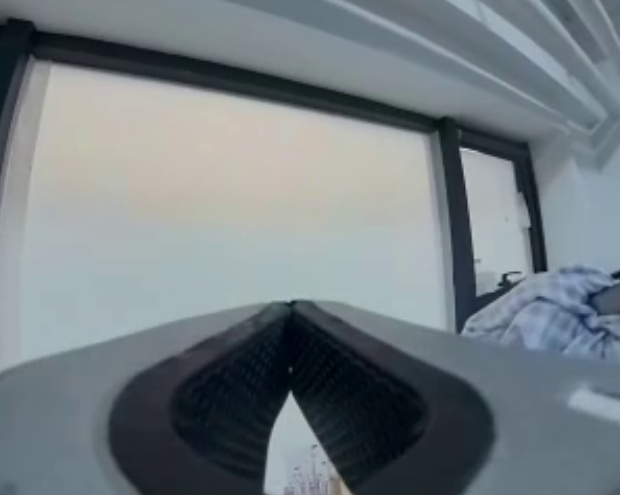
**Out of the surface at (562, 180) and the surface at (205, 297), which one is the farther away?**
surface at (562, 180)

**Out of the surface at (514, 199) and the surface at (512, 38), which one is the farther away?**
surface at (514, 199)

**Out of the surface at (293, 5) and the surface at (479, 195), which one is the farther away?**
surface at (479, 195)

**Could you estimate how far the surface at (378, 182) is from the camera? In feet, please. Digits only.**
4

